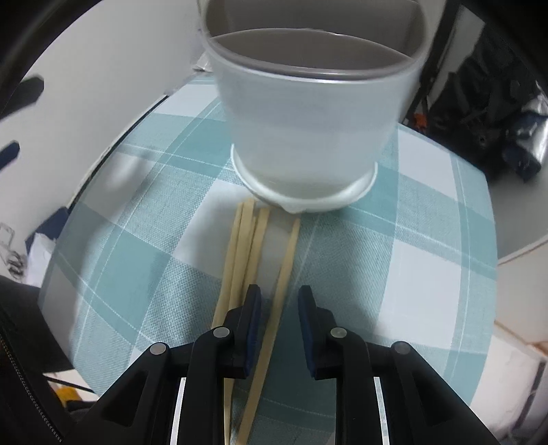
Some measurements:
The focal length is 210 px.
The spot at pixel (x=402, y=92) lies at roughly 0.061 m from the camera.
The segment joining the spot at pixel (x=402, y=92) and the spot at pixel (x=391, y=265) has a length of 0.112 m.
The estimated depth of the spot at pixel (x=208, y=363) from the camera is 0.062 m.
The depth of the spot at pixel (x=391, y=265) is 0.133 m.
